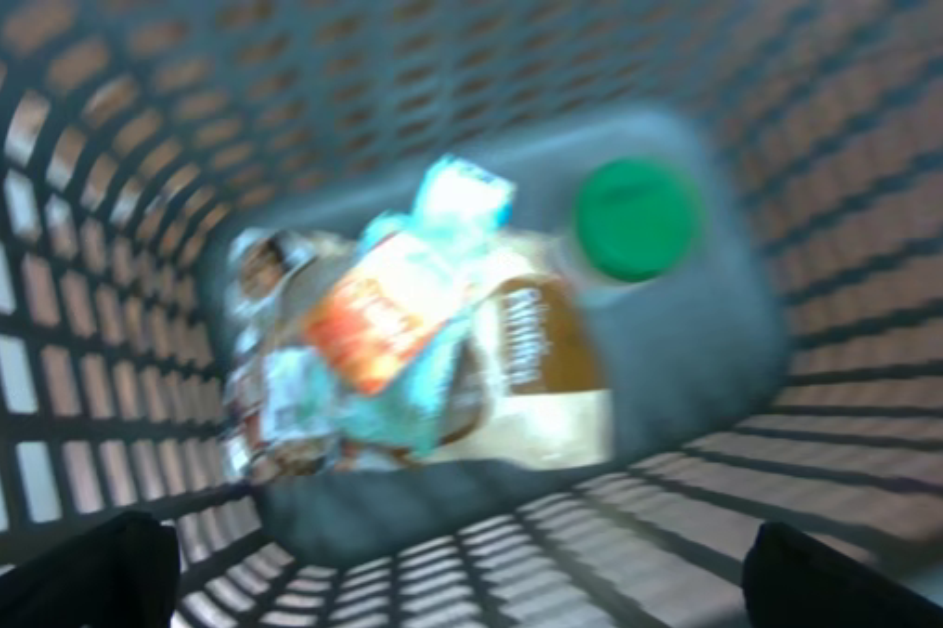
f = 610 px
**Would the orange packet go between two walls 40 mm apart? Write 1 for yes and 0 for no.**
0

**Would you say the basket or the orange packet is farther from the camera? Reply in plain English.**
The orange packet, by depth.

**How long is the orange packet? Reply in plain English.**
It's about 84 mm long.

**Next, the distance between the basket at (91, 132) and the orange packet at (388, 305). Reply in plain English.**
Somewhere around 156 mm.

